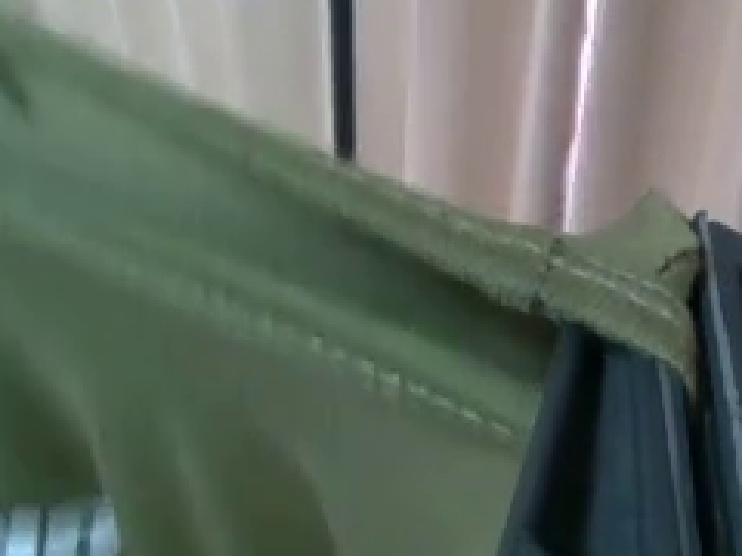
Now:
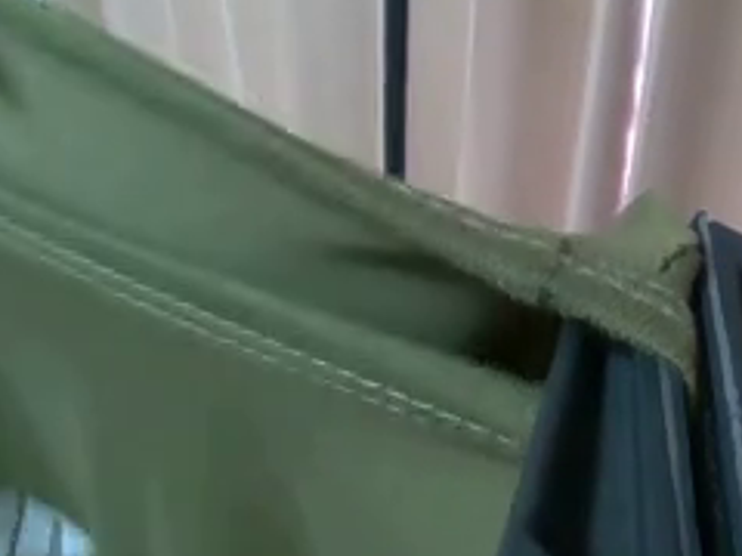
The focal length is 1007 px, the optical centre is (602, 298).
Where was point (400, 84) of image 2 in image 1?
[349, 17]
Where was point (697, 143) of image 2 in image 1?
[655, 57]
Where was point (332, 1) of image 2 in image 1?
out of view
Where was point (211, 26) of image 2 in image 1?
out of view
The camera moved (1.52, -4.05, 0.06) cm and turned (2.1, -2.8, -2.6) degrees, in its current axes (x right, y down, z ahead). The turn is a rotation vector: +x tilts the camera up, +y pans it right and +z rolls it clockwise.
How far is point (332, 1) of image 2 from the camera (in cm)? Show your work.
Match in image 1: out of view, so can't triangulate
Depth by eye ≈ 110.3 cm
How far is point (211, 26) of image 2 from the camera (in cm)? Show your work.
Match in image 1: out of view, so can't triangulate
Depth by eye ≈ 128.2 cm
